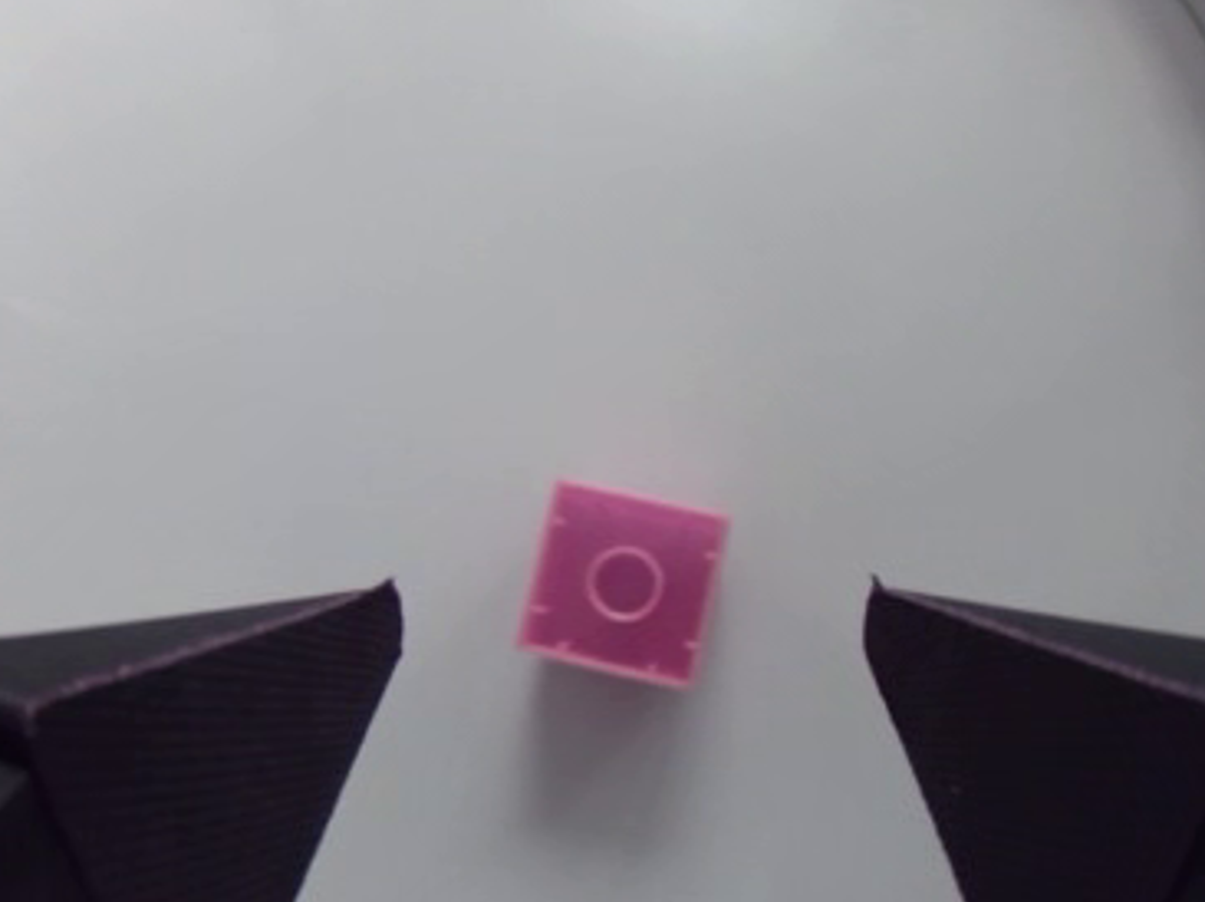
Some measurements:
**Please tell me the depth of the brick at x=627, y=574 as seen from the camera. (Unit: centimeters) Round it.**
13 cm

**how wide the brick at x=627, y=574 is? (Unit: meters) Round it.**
0.03 m

